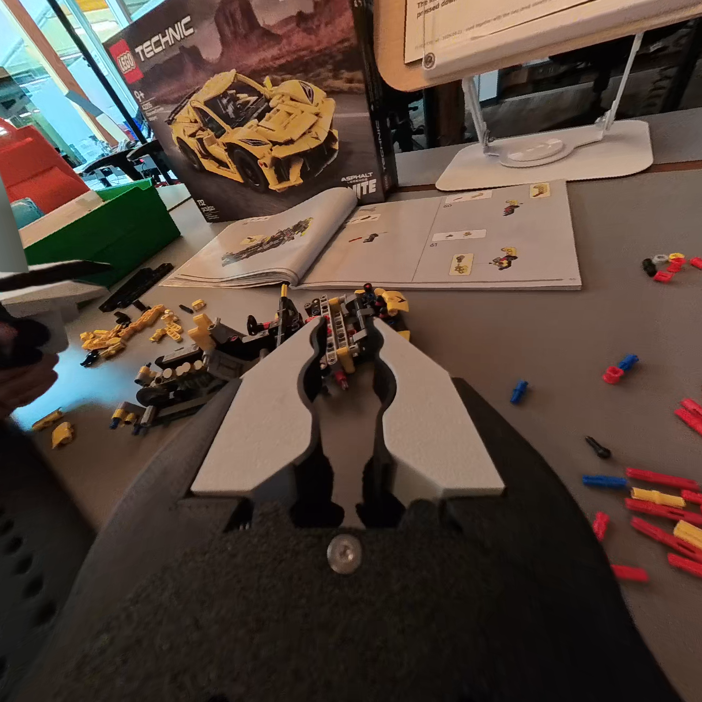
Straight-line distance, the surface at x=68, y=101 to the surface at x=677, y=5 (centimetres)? 659.0 cm.
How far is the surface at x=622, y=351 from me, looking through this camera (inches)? 7.2 in.
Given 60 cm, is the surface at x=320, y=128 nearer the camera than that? Yep.
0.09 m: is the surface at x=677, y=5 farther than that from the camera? Yep.
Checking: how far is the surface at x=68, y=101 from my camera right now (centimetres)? 412.3 cm.
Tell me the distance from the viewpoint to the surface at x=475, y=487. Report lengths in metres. 0.064 m.
